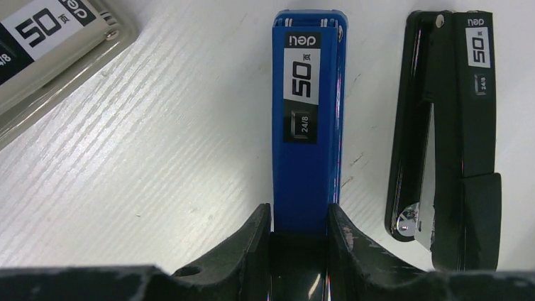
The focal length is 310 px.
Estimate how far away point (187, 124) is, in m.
0.16
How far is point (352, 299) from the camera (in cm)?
6.6
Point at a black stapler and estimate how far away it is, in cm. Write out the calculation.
Pixel: (453, 142)
Edges: (394, 140), (495, 140)
Span in the image = 495 - 394 = 101 px
True span ~ 5.6 cm
Distance = focal length * true span / span in the image = 310 * 5.6 / 101 = 17.2 cm
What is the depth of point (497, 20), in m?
0.19
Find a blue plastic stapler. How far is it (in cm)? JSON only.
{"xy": [309, 128], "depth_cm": 11.7}
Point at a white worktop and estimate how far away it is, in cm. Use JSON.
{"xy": [176, 156], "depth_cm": 16.7}
